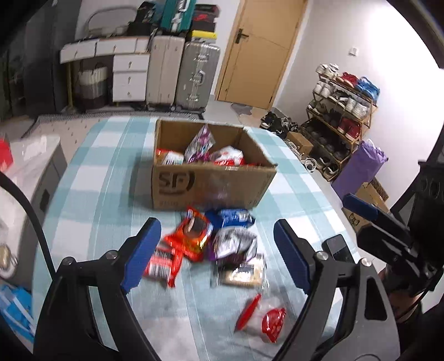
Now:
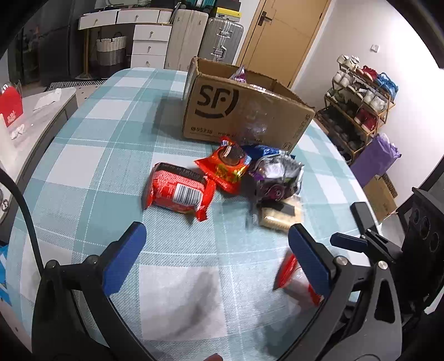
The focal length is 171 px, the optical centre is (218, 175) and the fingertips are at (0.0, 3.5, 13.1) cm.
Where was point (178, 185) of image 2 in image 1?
[151, 264]
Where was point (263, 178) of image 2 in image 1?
[216, 255]
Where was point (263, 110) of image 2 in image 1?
[221, 181]
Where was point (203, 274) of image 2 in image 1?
[176, 328]
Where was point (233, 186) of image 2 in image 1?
[197, 255]
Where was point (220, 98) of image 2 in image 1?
[179, 180]
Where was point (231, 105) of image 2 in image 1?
[189, 183]
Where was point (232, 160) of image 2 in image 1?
[196, 232]
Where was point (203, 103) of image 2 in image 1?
[164, 185]
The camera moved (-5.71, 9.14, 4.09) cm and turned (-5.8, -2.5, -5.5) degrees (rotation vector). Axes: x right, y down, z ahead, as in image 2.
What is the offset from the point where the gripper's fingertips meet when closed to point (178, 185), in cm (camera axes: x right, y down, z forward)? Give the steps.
In image 1: (151, 264)
Lens distortion: too large to triangulate
Depth by eye ≈ 19.6 cm
Right of the camera = (x - centre x) * depth / focal length = (178 - 218) * 19.6 / 171 = -4.6 cm
Down from the camera = (y - centre y) * depth / focal length = (185 - 175) * 19.6 / 171 = 1.1 cm
From the fingertips = (right, down, depth) - fingertips = (-4.6, 1.1, 19.6) - (0.0, 3.5, 13.1) = (-4.6, -2.4, 6.5) cm
Between the fingers? no
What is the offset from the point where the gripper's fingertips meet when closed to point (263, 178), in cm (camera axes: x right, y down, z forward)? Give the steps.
In image 1: (216, 255)
Lens distortion: too large to triangulate
Depth by eye ≈ 20.0 cm
Right of the camera ≈ 5.5 cm
Down from the camera ≈ 0.4 cm
From the fingertips = (right, down, depth) - fingertips = (5.5, 0.4, 20.0) - (0.0, 3.5, 13.1) = (5.5, -3.1, 6.9) cm
Between the fingers? no
